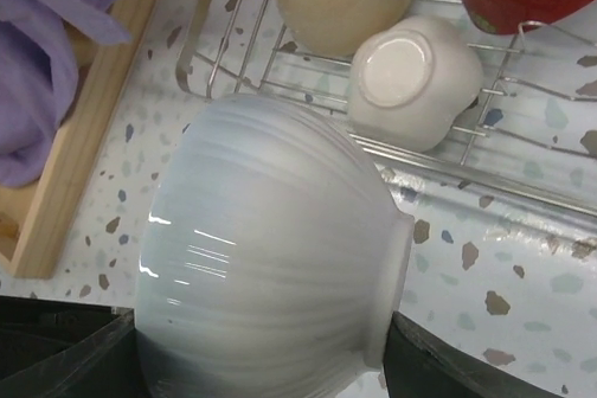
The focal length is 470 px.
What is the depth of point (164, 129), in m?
0.512
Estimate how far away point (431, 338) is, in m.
0.116
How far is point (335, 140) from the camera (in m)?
0.134
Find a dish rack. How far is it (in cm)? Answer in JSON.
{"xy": [547, 137], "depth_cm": 32.8}
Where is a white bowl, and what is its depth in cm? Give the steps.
Position in the image: (276, 239)
Opposite edges: (144, 234), (396, 306)
Size in the image = √((396 − 144)² + (306 − 234)²) = 262 px
True size ≈ 7.3 cm
Depth = focal length × true size ÷ size in the image = 470 × 7.3 ÷ 262 = 13.1 cm
